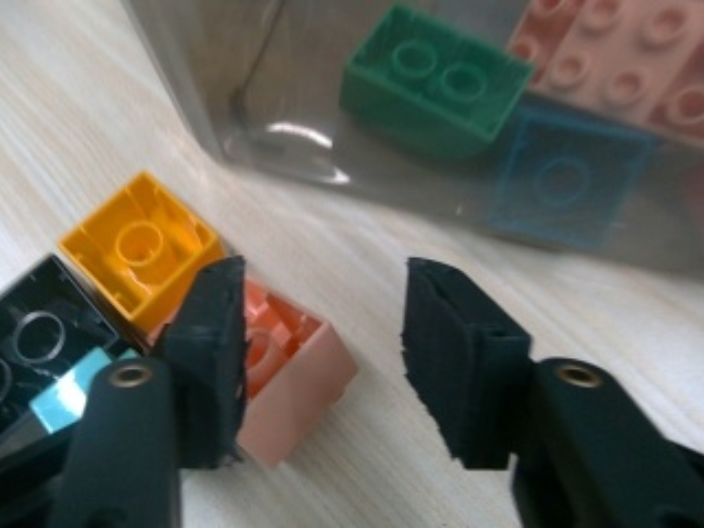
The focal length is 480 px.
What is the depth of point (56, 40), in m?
0.19
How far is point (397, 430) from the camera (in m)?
0.13
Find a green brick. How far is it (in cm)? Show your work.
Location: (436, 75)
Opposite edges: (357, 50), (504, 124)
Span in the image = sqrt((504 - 357)**2 + (124 - 50)**2) = 165 px
Physical span ~ 4.8 cm
Distance from the camera = focal length * physical span / span in the image = 480 * 4.8 / 165 = 14.0 cm
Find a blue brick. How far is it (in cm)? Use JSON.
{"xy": [562, 174], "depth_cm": 12.8}
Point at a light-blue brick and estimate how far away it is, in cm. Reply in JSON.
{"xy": [67, 394], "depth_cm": 10.4}
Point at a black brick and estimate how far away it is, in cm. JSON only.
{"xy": [1, 353], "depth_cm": 11.9}
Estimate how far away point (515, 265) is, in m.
0.15
